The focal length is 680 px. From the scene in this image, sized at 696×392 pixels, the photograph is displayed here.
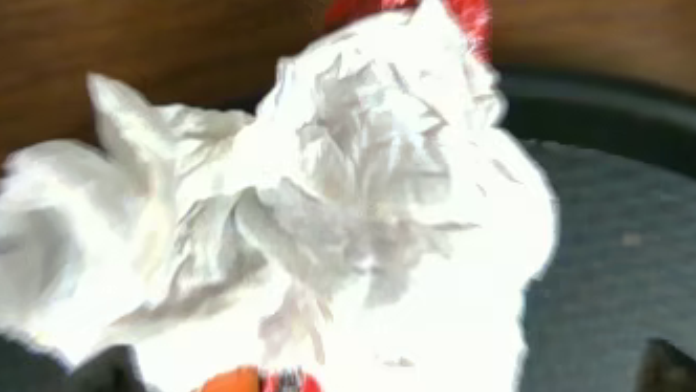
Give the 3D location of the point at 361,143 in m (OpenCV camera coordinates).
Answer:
(0.003, -0.010, 0.132)

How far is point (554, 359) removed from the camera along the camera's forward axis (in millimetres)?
177

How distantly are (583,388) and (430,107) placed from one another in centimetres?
9.4

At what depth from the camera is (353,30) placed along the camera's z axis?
0.128 meters

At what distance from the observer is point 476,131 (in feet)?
0.432

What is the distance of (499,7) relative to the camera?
178 millimetres

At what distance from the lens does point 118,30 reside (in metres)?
0.176

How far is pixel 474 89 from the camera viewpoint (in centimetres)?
13.0

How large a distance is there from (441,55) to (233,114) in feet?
0.140

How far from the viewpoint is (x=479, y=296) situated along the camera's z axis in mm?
142

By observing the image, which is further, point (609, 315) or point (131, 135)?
point (609, 315)

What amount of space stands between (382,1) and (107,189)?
63 mm

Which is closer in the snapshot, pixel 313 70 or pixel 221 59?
pixel 313 70

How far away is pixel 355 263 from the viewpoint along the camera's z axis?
0.137m

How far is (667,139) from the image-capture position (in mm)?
166

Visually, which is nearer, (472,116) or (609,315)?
(472,116)

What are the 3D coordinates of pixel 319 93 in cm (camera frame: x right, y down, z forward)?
(-0.5, -2.0, 13.1)

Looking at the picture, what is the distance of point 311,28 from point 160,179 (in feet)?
0.212

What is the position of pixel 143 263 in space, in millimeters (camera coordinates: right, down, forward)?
(-39, 13, 135)

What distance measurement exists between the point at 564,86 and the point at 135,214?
100 millimetres

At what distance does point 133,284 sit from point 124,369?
0.042 metres
